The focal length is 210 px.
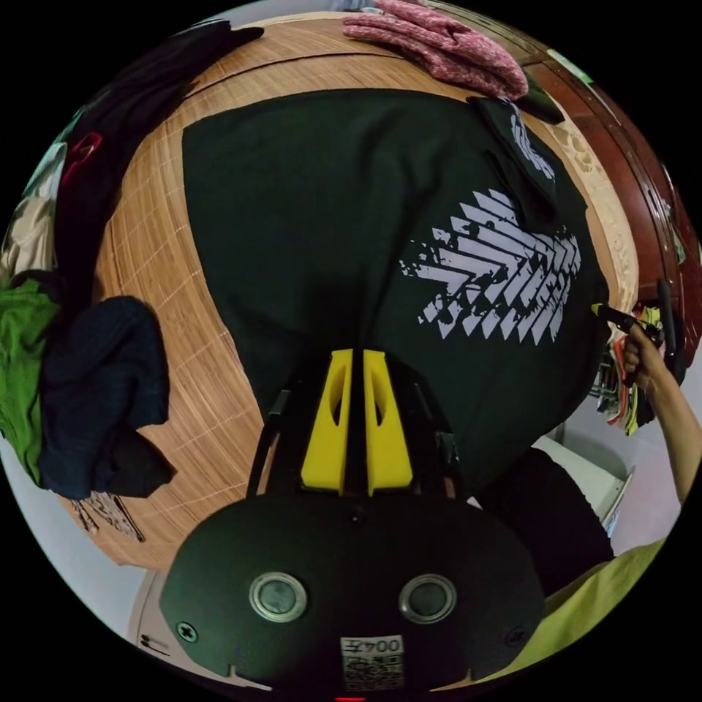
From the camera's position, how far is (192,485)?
0.682ft
